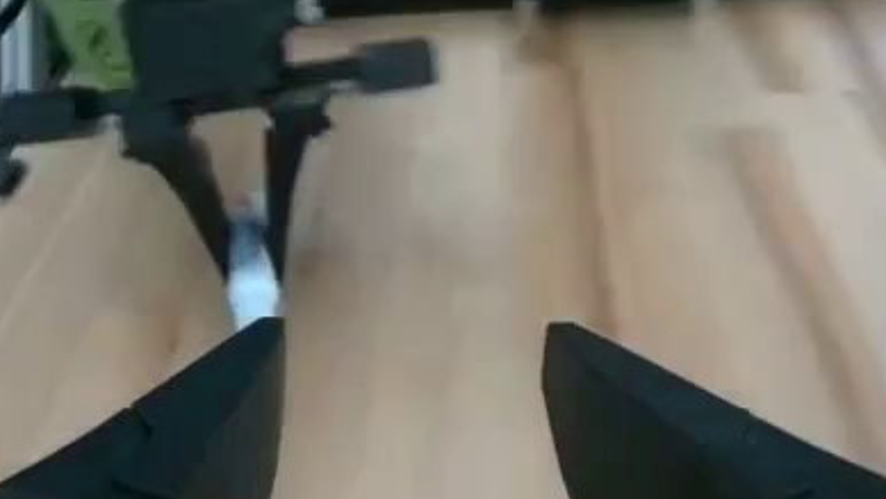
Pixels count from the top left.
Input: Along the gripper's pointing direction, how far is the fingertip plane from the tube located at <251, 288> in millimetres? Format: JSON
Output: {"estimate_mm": 191}
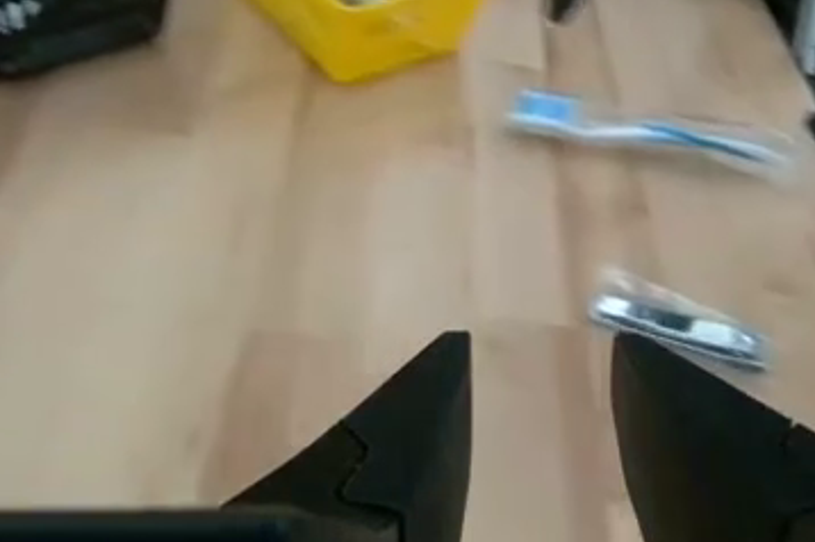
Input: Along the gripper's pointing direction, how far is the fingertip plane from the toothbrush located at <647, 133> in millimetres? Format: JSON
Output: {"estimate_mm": 314}
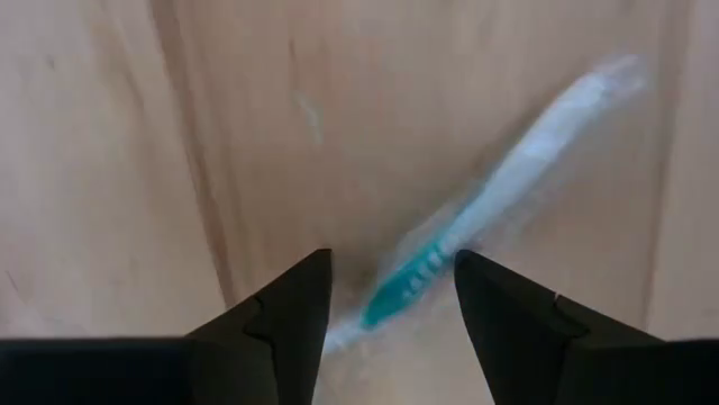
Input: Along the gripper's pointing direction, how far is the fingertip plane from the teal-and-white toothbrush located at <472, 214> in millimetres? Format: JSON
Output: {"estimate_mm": 8}
